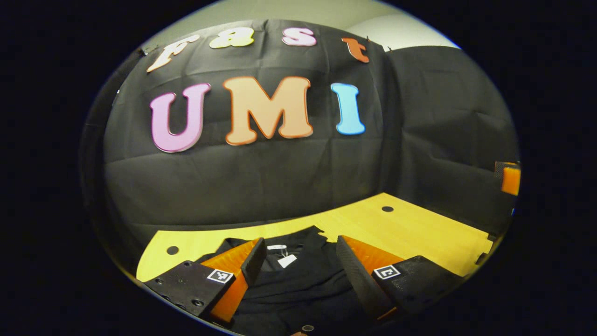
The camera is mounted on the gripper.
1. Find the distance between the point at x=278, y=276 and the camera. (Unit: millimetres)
240 millimetres
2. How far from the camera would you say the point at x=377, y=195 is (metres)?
0.662 metres
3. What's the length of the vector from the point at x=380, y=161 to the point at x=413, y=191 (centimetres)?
31.1 centimetres
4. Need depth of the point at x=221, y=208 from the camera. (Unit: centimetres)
50.2 centimetres
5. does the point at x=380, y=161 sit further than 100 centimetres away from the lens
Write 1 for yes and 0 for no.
0
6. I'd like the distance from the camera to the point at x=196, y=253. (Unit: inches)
11.6 inches
